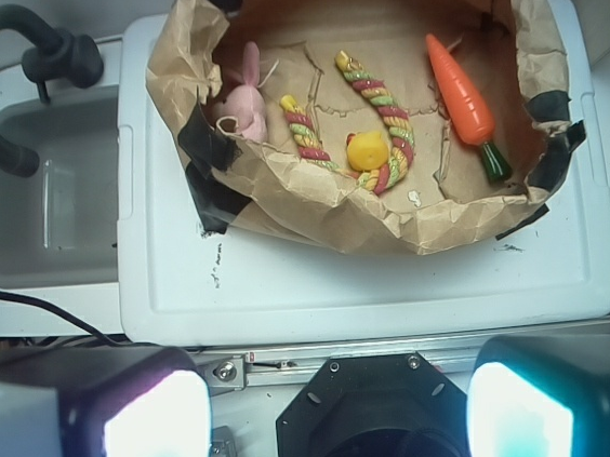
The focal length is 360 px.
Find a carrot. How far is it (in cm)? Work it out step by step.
Location: (463, 99)
Edge pixels: (429, 35), (502, 180)
Size in pixels = √((502 - 429)² + (180 - 35)²) = 162 px
Actual size ≈ 13.2 cm
Distance from the camera = focal length × actual size / size in pixels = 360 × 13.2 / 162 = 29.3 cm
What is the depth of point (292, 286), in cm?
29.3
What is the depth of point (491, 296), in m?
0.287
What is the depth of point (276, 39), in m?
0.300
